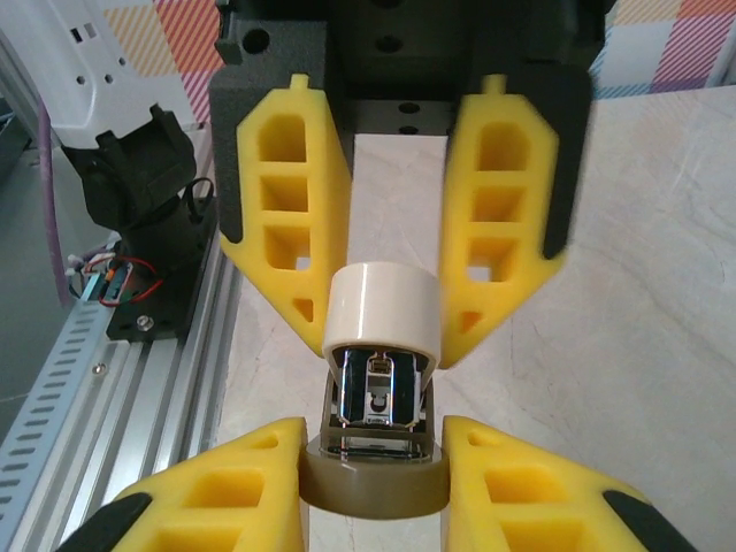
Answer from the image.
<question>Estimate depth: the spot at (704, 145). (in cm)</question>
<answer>Approx. 52.8 centimetres.</answer>
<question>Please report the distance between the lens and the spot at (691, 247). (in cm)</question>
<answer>Approx. 40.9 centimetres.</answer>
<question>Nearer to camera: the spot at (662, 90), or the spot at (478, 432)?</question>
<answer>The spot at (478, 432).</answer>
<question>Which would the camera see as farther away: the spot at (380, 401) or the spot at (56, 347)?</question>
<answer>The spot at (56, 347).</answer>
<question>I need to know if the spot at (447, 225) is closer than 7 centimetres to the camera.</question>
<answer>No.</answer>
